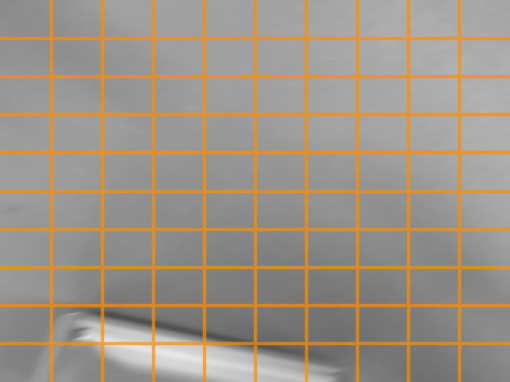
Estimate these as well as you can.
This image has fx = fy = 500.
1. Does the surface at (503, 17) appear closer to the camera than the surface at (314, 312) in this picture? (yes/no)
Yes.
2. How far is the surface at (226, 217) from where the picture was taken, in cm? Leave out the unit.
42.4
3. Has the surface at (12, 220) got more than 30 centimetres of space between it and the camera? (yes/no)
Yes.
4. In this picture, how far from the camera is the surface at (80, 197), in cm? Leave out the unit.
41.4
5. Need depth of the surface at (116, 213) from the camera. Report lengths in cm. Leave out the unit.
42.0
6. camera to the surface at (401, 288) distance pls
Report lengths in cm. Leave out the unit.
45.7
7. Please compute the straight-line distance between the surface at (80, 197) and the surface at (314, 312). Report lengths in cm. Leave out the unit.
23.5
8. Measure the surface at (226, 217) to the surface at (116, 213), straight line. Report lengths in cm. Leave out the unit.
9.3
